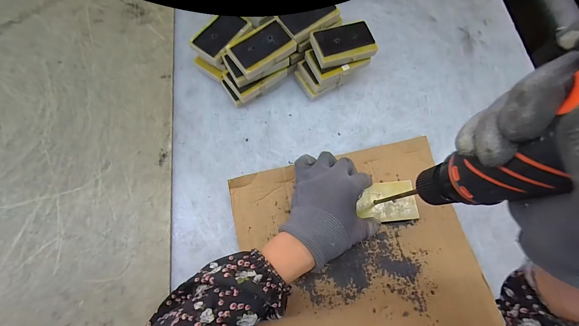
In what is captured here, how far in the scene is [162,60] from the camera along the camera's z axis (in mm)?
416

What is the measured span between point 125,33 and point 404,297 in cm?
56.2

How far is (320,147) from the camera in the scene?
38.5 centimetres

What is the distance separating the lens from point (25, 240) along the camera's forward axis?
32.7 cm

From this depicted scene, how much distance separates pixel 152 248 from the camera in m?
0.33

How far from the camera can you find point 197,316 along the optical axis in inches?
8.83

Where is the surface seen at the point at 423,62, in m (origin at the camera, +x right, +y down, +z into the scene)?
(0.221, -0.166, 0.436)

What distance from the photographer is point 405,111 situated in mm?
406

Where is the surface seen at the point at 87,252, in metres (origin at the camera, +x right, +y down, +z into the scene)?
(-0.249, 0.110, 0.326)

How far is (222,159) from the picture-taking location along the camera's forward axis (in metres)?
0.37

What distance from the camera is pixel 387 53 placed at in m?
0.44

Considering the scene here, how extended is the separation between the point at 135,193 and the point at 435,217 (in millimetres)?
402

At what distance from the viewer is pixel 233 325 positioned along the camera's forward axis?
8.88 inches

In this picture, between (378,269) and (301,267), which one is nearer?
(301,267)

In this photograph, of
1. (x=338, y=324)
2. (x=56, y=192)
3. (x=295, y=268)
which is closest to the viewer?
(x=295, y=268)

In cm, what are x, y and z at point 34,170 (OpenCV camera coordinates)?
(-34.4, 1.0, 35.6)

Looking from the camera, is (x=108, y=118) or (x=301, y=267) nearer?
(x=301, y=267)

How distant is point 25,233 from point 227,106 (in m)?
0.30

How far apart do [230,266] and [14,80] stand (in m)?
0.45

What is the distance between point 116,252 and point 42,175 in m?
0.15

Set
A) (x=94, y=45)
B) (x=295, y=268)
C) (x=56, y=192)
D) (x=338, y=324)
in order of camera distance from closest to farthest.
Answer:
(x=295, y=268) < (x=338, y=324) < (x=56, y=192) < (x=94, y=45)

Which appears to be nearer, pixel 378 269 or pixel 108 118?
pixel 378 269

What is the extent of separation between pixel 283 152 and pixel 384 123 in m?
0.16
